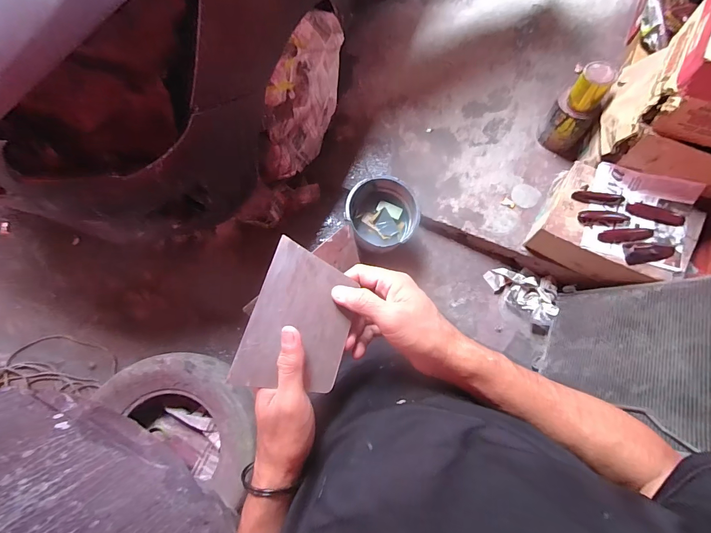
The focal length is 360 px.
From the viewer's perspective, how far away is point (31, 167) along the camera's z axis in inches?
31.98

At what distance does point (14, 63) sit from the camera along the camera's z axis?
65.6cm

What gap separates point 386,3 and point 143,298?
1748 millimetres

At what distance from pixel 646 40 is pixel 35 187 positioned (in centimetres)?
202.4

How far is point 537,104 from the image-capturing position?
1488mm

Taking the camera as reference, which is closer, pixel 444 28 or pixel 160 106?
pixel 160 106

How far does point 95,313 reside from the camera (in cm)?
134.5

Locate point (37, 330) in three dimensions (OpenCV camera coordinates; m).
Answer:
(-1.140, 0.230, 1.282)

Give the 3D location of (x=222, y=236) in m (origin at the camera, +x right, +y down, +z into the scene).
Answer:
(-0.540, -0.122, 1.451)

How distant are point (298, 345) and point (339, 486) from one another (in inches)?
4.89

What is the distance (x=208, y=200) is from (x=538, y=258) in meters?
1.17

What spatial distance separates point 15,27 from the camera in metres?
0.62

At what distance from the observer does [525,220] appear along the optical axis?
1.38 m

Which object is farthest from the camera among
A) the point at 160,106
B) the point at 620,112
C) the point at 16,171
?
the point at 620,112

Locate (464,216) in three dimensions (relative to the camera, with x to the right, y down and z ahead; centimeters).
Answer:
(43.3, -19.9, 141.7)

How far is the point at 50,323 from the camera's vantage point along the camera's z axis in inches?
51.55

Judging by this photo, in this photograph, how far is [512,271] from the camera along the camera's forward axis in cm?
139.7

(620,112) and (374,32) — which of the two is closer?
(620,112)

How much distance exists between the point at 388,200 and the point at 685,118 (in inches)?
34.28

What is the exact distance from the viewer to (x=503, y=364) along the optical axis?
13.36 inches

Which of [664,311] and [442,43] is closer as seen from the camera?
[664,311]

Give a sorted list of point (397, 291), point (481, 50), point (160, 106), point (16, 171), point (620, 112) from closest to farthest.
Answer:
point (397, 291), point (16, 171), point (160, 106), point (620, 112), point (481, 50)

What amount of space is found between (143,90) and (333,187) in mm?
819
